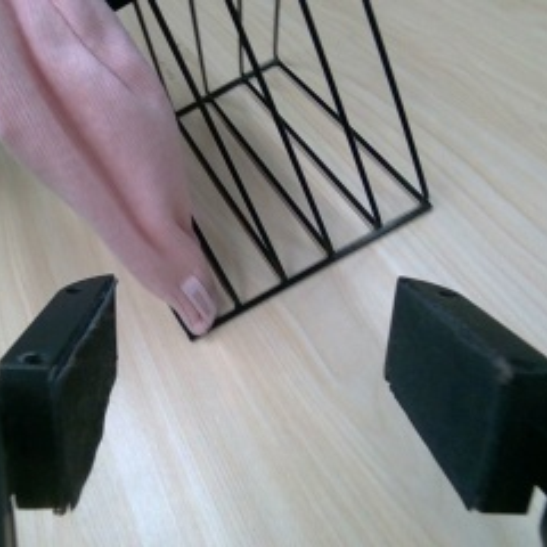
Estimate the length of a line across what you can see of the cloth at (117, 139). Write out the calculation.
Physical size ≈ 6.2 cm
Edge pixels: (50, 186), (170, 103)
Size in the image = sqrt((170 - 50)^2 + (186 - 103)^2) = 146 px
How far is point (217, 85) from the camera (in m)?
0.41
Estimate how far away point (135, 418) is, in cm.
27.4
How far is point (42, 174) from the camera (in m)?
0.20
